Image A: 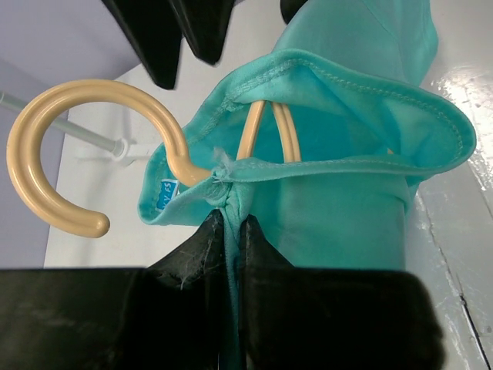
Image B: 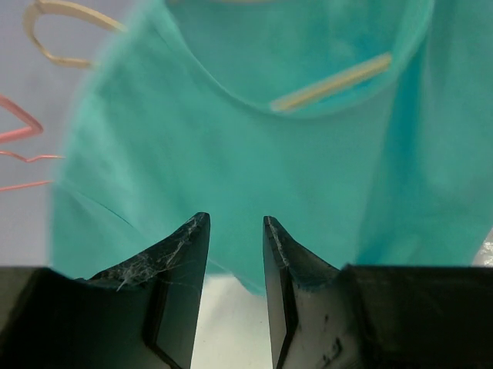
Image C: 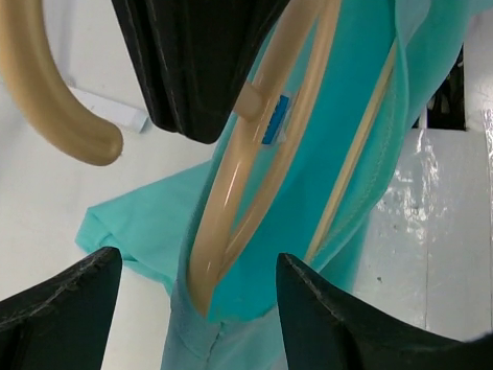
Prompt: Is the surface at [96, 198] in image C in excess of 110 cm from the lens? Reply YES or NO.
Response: NO.

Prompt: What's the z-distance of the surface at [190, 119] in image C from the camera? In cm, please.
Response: Approx. 10.1 cm.

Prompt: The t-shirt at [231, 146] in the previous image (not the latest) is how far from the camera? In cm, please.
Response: Approx. 22.8 cm.

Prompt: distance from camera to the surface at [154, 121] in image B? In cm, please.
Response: Approx. 21.4 cm.

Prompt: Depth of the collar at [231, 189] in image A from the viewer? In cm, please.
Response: Approx. 12.8 cm.

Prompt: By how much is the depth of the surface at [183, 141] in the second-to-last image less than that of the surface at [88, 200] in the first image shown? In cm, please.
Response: 48.7 cm.

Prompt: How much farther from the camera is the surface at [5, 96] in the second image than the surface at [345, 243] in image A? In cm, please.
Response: 42.6 cm.

